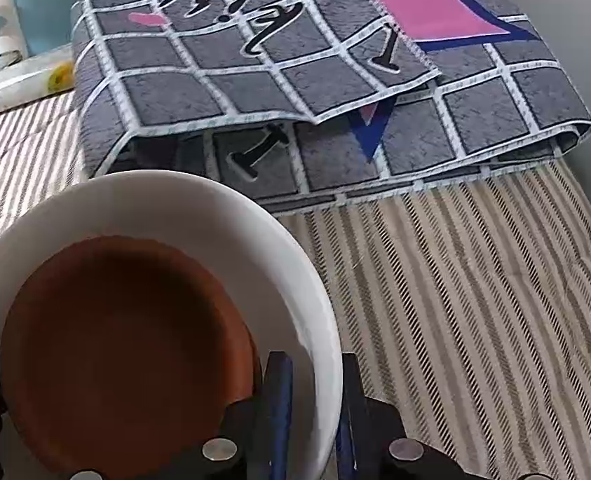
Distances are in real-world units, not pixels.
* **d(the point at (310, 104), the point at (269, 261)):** 10 centimetres
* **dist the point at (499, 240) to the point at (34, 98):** 31 centimetres
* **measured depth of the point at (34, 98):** 26 centimetres
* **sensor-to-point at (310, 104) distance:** 19 centimetres
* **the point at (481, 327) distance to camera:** 16 centimetres
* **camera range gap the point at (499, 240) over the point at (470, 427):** 5 centimetres
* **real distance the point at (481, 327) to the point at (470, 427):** 4 centimetres
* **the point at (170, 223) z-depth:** 13 centimetres
